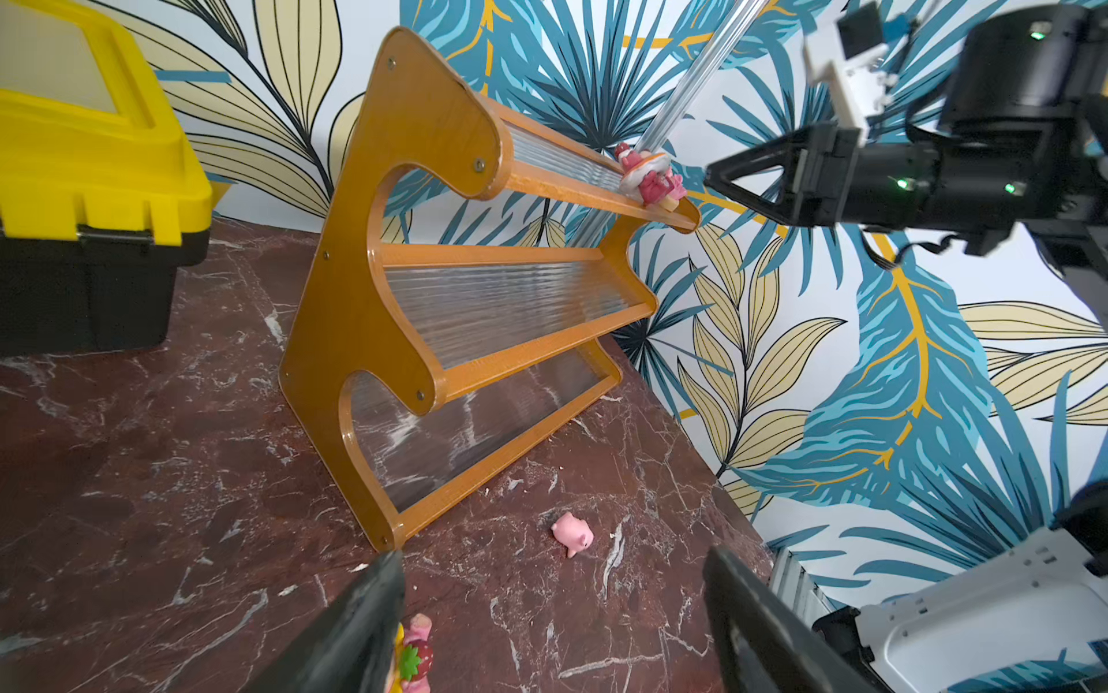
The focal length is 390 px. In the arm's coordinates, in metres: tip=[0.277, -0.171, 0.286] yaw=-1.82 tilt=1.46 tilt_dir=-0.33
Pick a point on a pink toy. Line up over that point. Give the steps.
Pink toy: at (652, 183)
Where the gripper would land: below the picture
Offset right in the picture ≈ 0.085 m
Offset up in the picture ≈ 0.361 m
Picture right, in the arm's axes = (cos(yaw), sin(yaw)) = (cos(-1.82), sin(-1.82)) = (-0.247, -0.969)
Picture up, in the arm's axes = (-sin(yaw), cos(yaw)) = (0.969, -0.247)
Move = offset right · picture right + offset up · picture up = 0.085 · (-0.247, -0.969) + 0.361 · (0.969, -0.247) = (0.329, -0.172) m
Target = tip + move = (0.277, -0.171) + (0.329, -0.172) = (0.606, -0.343) m
Length of the move = √(0.329² + (-0.172)²) = 0.371 m
Lined up already (within 0.02 m)? 0.371 ≥ 0.02, so no
